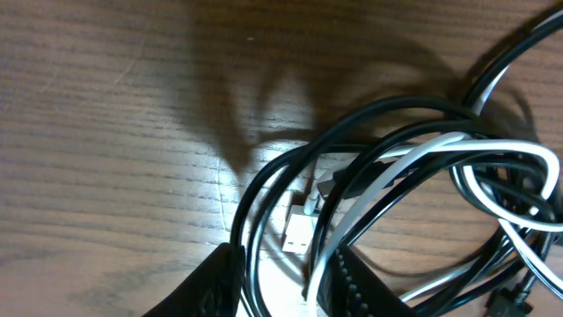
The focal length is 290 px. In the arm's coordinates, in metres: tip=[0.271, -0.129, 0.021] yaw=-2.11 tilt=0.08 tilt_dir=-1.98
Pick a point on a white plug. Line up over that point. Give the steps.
White plug: at (300, 224)
Where the gripper would land: (276, 217)
Offset right in the image ≈ 0.011 m
Offset up in the image ≈ -0.009 m
Image right, in the arm's axes = (cos(yaw), sin(yaw)) = (cos(-2.11), sin(-2.11)) = (-0.513, -0.858)
Image up, in the arm's axes = (-sin(yaw), cos(yaw)) = (0.858, -0.513)
Move = offset right × image right + offset up × image up = 0.011 × (-0.513, -0.858) + (-0.009) × (0.858, -0.513) = (-0.013, -0.005) m
Target = tip + move = (0.271, -0.129) + (-0.013, -0.005) = (0.258, -0.134) m
Distance to move = √((-0.013)² + (-0.005)²) = 0.014 m
Lined up before moving (within 0.02 m)? 0.014 < 0.02, so yes
